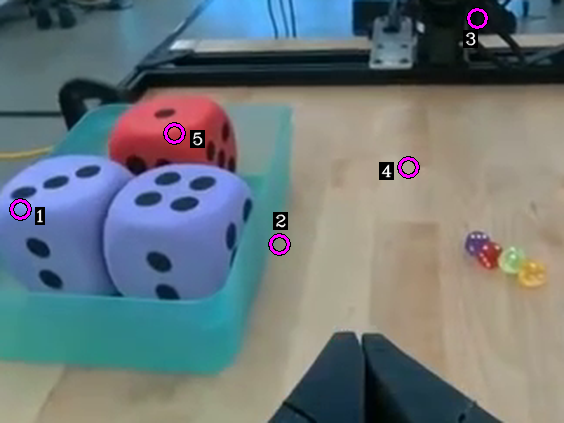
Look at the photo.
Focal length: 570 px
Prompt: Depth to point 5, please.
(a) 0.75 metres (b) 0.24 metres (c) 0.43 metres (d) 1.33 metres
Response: (c)

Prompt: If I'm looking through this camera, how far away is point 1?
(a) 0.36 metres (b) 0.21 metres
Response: (a)

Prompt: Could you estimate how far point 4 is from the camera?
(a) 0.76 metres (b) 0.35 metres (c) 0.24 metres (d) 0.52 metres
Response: (d)

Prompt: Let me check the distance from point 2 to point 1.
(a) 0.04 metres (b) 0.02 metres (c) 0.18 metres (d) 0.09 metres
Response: (c)

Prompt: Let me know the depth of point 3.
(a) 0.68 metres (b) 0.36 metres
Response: (a)

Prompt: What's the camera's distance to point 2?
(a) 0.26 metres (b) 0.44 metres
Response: (b)

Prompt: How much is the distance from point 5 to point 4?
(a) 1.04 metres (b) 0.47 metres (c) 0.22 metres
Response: (c)

